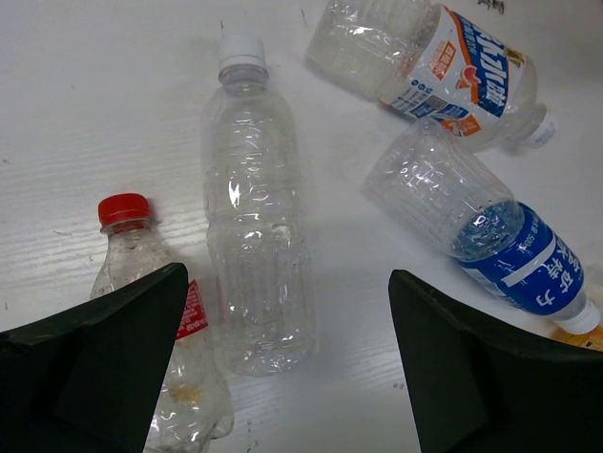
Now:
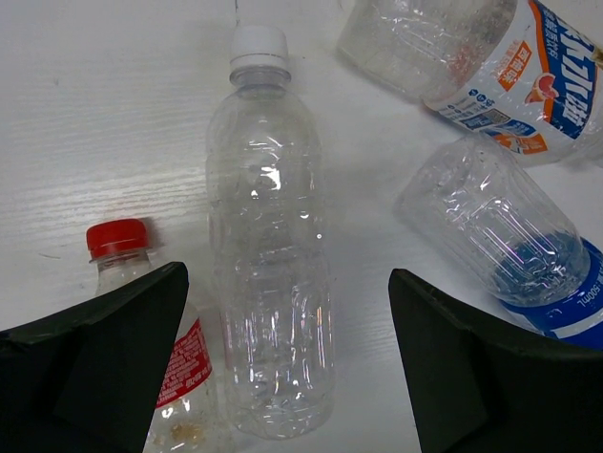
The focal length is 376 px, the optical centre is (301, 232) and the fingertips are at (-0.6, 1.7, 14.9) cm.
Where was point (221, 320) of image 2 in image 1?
[216, 278]
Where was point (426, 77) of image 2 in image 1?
[377, 73]
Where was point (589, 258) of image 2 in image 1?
[523, 214]
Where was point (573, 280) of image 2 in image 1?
[512, 232]
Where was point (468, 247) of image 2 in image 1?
[426, 213]
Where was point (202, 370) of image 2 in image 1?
[200, 320]
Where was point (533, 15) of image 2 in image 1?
[454, 22]
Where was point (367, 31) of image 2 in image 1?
[328, 38]
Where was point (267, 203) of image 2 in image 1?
[253, 182]
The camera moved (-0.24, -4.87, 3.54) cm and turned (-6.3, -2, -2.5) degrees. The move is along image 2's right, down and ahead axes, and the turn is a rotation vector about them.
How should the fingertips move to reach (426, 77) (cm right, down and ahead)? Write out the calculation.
Same point in image 1: (377, 73)
Lens distortion: small
Without the rotation = (377, 73) rotated by (6.3, 2, 2.5) degrees = (404, 24)
Shift in y = 24 - 77 = -53 px
Pixels from centre = 24 - 232 = -208 px
Depth = (focal length × move down - pixels from centre × move ahead) / shift = (376 × (-4.87) - (-208) × 3.54) / (-53) = (-1831.12 - (-736.32)) / (-53) = -1094.8 / (-53) = 20.7 cm
Right of the camera = (x - centre x) × depth / focal length = (426 - 301) × 20.7 / 376 = 6.9 cm
Down from the camera = (y - centre y) × depth / focal length = (77 - 232) × 20.7 / 376 = -8.5 cm
From the fingertips = (right, down, depth) - fingertips = (6.9, -8.5, 20.7) - (-0.6, 1.7, 14.9) = (7.5, -10.2, 5.8) cm
Would the fingertips close on that exact spot? no
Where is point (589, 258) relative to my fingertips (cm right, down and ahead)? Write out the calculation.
Same point in image 1: (523, 214)
Lens distortion: small
Without the rotation = (523, 214) rotated by (6.3, 2, 2.5) degrees = (545, 182)
Shift in y = 182 - 258 = -76 px
Pixels from centre = 182 - 232 = -50 px
Depth = (focal length × move down - pixels from centre × move ahead) / shift = (376 × (-4.87) - (-50) × 3.54) / (-76) = (-1831.12 - (-177)) / (-76) = -1654.12 / (-76) = 21.8 cm
Right of the camera ≈ 16.9 cm
Down from the camera ≈ 1.5 cm
From the fingertips = (right, down, depth) - fingertips = (16.9, 1.5, 21.8) - (-0.6, 1.7, 14.9) = (17.5, -0.2, 6.9) cm
Would the fingertips close on that exact spot? no
